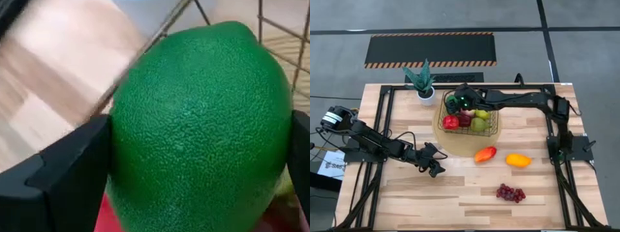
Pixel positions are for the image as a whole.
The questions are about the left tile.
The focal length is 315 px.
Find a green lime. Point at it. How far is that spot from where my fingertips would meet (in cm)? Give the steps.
Where the fingertips would meet: at (191, 127), depth ~ 10.9 cm
Green lime: at (200, 121), depth ~ 8.7 cm
Forward = object depth - fingertip depth = 8.7 - 10.9 = -2.2 cm
Right of the fingertips ~ 0.0 cm
Down from the fingertips ~ -0.5 cm
Total distance = sqrt(forward**2 + right**2 + down**2) = sqrt((-2.2)**2 + 0.0**2 + (-0.5)**2) = 2.3 cm
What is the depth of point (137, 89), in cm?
9.8
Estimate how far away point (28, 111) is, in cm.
34.9
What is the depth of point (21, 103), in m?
0.356
